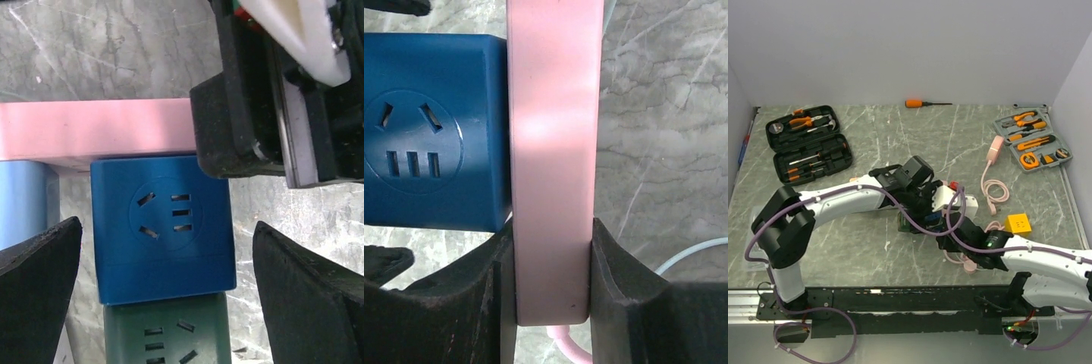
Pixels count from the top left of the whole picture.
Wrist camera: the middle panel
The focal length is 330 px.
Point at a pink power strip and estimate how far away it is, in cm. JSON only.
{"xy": [554, 137], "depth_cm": 9.7}
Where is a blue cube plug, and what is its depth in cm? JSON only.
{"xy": [401, 129], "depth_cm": 9.3}
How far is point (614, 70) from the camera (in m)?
0.164
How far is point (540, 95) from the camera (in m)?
0.093
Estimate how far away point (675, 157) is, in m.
0.160
